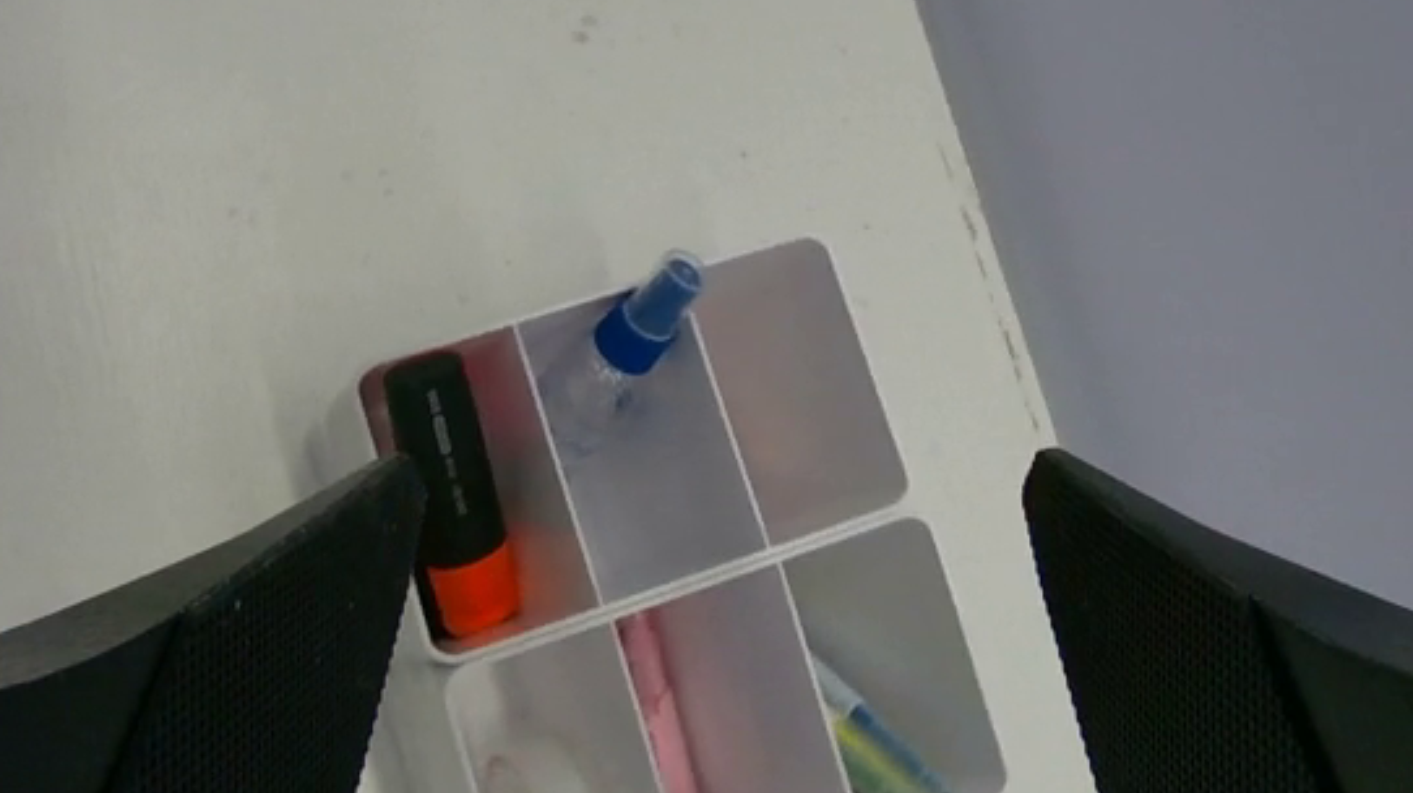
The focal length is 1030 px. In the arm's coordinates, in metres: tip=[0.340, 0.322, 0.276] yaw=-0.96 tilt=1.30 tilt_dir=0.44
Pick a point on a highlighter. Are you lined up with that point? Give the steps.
Highlighter: pixel (465, 562)
Going straight down, the gripper lands at: (344, 618)
Offset right in the image ≈ 0.023 m
Offset up in the image ≈ 0.013 m
Image right, in the arm's axes = (cos(yaw), sin(yaw)) = (cos(-0.96), sin(-0.96)) = (0.574, -0.819)
Image up, in the arm's axes = (-sin(yaw), cos(yaw)) = (0.819, 0.574)
Move = offset right × image right + offset up × image up = 0.023 × (0.574, -0.819) + 0.013 × (0.819, 0.574) = (0.024, -0.011) m
Target = tip + move = (0.340, 0.322) + (0.024, -0.011) = (0.364, 0.311) m
Distance to move = √(0.024² + (-0.011)²) = 0.026 m
Lined up (within 0.02 m)? 0.026 ≥ 0.02, so no
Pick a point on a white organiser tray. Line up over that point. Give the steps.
White organiser tray: pixel (731, 509)
Going straight down, the gripper lands at: (344, 618)
Offset right in the image ≈ 0.097 m
Offset up in the image ≈ 0.030 m
Image right, in the arm's axes = (cos(yaw), sin(yaw)) = (cos(-0.96), sin(-0.96)) = (0.574, -0.819)
Image up, in the arm's axes = (-sin(yaw), cos(yaw)) = (0.819, 0.574)
Move = offset right × image right + offset up × image up = 0.097 × (0.574, -0.819) + 0.030 × (0.819, 0.574) = (0.080, -0.062) m
Target = tip + move = (0.340, 0.322) + (0.080, -0.062) = (0.420, 0.260) m
Distance to move = √(0.080² + (-0.062)²) = 0.101 m
Lined up before the move (within 0.02 m)? 0.101 ≥ 0.02, so no
